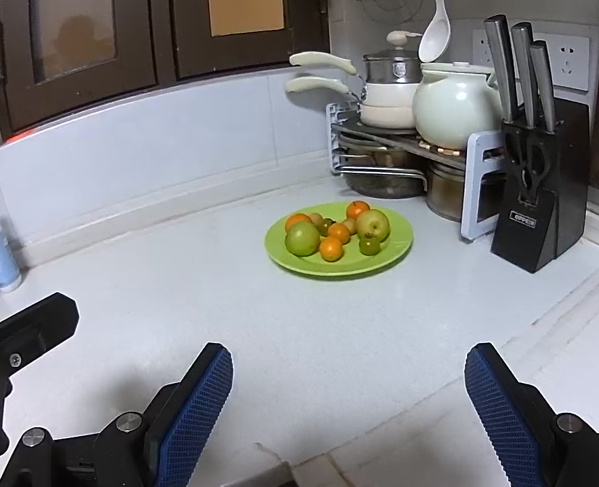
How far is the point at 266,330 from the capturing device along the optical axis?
0.41 meters

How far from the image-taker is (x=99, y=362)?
38.1 cm

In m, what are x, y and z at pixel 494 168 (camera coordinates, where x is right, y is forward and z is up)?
(0.277, 0.470, 0.109)

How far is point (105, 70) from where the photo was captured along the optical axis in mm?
606

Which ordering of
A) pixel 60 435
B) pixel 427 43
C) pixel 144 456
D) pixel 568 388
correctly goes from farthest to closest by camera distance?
pixel 427 43 → pixel 60 435 → pixel 568 388 → pixel 144 456

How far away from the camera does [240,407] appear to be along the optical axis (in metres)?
0.32

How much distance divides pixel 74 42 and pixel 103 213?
1.173 feet

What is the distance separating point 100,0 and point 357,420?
824 millimetres

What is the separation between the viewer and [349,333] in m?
0.39

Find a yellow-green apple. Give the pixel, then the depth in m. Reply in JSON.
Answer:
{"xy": [374, 224], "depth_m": 0.518}

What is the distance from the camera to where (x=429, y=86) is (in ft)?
1.58

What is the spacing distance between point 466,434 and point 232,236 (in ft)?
1.56

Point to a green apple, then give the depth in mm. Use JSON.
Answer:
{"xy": [302, 239], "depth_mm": 509}

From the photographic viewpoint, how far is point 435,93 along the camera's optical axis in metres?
0.47

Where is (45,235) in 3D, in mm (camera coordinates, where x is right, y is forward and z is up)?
(-519, 619, 16)

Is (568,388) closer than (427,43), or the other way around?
(568,388)

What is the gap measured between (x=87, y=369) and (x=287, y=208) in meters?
0.46

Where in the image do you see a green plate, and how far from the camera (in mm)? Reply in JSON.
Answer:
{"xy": [392, 259], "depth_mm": 470}

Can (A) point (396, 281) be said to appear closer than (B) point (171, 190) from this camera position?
Yes

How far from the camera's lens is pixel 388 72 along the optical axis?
60.7 cm
